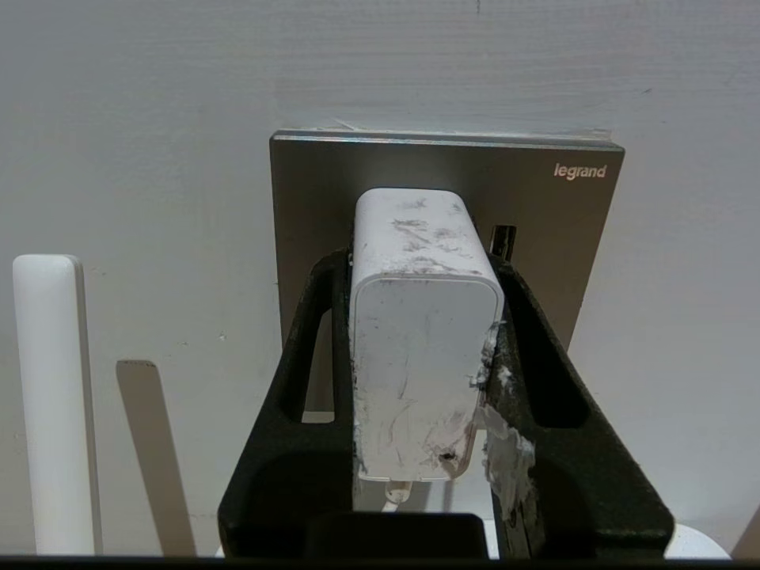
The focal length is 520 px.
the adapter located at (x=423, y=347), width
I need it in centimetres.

2.8 centimetres

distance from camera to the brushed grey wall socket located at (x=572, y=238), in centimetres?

13.6 centimetres

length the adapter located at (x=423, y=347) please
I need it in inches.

2.8 inches

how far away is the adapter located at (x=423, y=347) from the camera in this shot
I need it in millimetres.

102 millimetres

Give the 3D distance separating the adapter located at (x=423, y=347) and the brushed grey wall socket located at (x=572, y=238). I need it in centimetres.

6.1 centimetres

